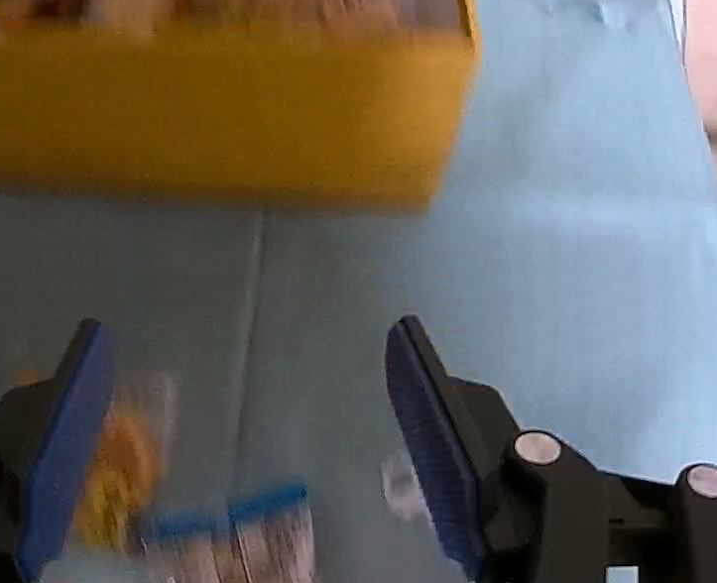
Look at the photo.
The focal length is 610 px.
Query: what depth is the surface at 11,481 at
Use a full sentence.
Result: From the viewpoint of this photo, the surface at 11,481 is 70 mm away.
Query: how much further is the surface at 680,58 than the surface at 352,219 from the cam
Use a full sentence.
Result: The depth gap between the surface at 352,219 and the farther surface at 680,58 is 49 mm.
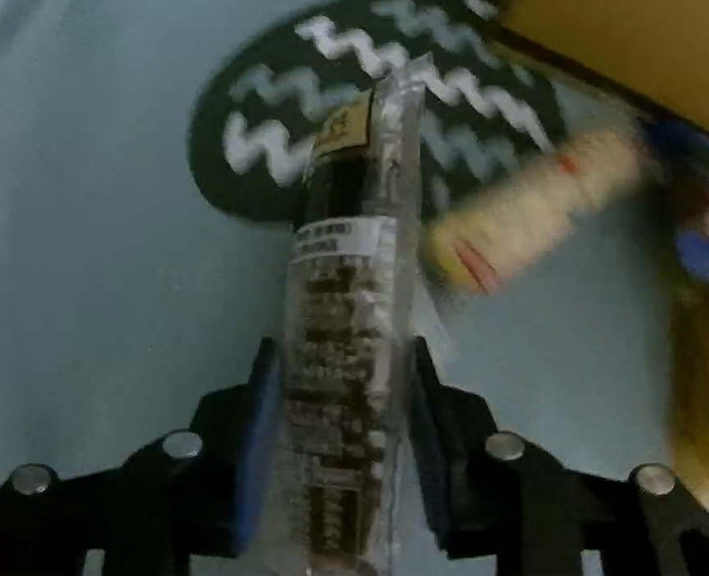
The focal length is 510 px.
Query: what depth is the surface at 546,191 at
Use a full sentence.
Result: From the viewpoint of this photo, the surface at 546,191 is 157 mm away.
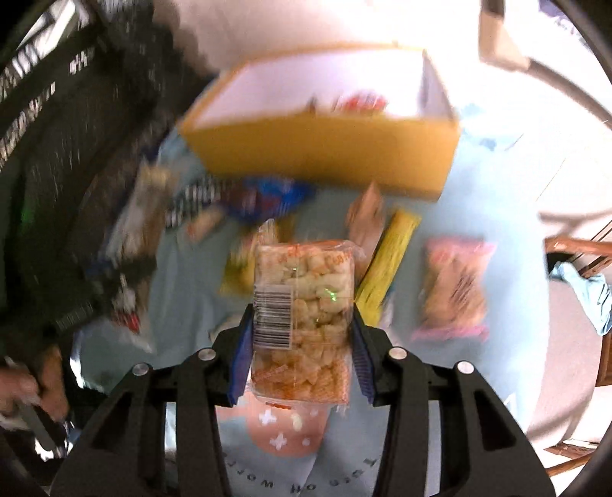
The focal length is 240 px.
Query: what depth is the surface at 171,343 at
Use a full sentence.
Result: From the viewpoint of this photo, the surface at 171,343 is 249 mm away.
